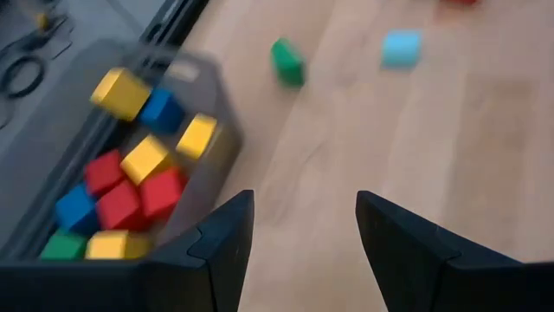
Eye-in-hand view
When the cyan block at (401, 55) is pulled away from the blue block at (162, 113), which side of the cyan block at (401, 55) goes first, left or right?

right

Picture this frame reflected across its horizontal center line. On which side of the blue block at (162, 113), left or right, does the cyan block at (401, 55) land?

right

